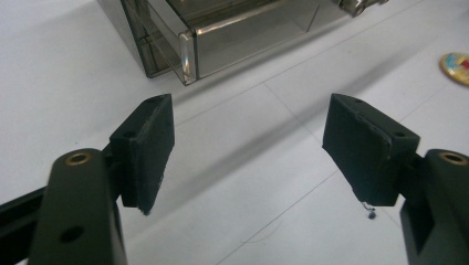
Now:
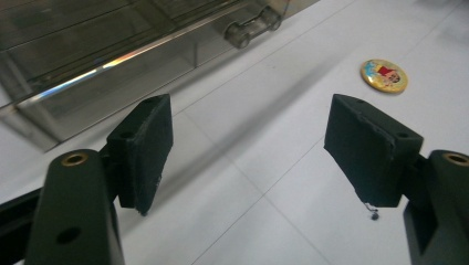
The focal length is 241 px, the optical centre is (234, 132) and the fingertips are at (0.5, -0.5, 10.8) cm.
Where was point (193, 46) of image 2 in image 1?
[316, 7]
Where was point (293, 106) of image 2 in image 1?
[369, 90]
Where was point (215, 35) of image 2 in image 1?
[330, 2]
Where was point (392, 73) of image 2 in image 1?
out of view
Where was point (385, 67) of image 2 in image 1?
[467, 61]
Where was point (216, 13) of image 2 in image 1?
out of view
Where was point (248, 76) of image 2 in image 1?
[325, 58]
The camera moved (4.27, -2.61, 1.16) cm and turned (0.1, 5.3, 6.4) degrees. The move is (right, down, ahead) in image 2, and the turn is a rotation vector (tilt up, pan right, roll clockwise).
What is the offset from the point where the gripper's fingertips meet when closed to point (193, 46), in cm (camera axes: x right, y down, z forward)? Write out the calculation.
Same point in image 1: (316, 7)
Lens distortion: small
With the camera's turn undone = (316, 7) rotated by (-0.1, -5.3, -6.4) degrees = (278, 4)
Parallax in x = 278 − 193 = 85 px
Pixels from centre = 278 − 234 = 44 px
Depth = (focal length × move right − pixels from centre × move ahead) / parallax = (241 × 4.27 − 44 × 1.16) / 85 = (1029.07 − 51.04) / 85 = 978.03 / 85 = 11.5 cm
Right of the camera = (x − centre x) × depth / focal length = (193 − 234) × 11.5 / 241 = -2.0 cm
Down from the camera = (y − centre y) × depth / focal length = (46 − 132) × 11.5 / 241 = -4.1 cm
Offset = (right, down, depth) − fingertips = (-2.0, -4.1, 11.5) − (0.5, -0.5, 10.8) = (-2.5, -3.6, 0.7) cm
Between the fingers? no
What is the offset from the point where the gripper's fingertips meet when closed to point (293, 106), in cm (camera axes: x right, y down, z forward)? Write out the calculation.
Same point in image 1: (369, 90)
Lens distortion: small
With the camera's turn undone = (369, 90) rotated by (-0.1, -5.3, -6.4) degrees = (336, 79)
Parallax in x = 336 − 293 = 43 px
Pixels from centre = 336 − 234 = 102 px
Depth = (focal length × move right − pixels from centre × move ahead) / parallax = (241 × 4.27 − 102 × 1.16) / 43 = (1029.07 − 118.32) / 43 = 910.75 / 43 = 21.2 cm
Right of the camera = (x − centre x) × depth / focal length = (293 − 234) × 21.2 / 241 = 5.2 cm
Down from the camera = (y − centre y) × depth / focal length = (106 − 132) × 21.2 / 241 = -2.3 cm
Offset = (right, down, depth) − fingertips = (5.2, -2.3, 21.2) − (0.5, -0.5, 10.8) = (4.7, -1.8, 10.4) cm
Between the fingers? no
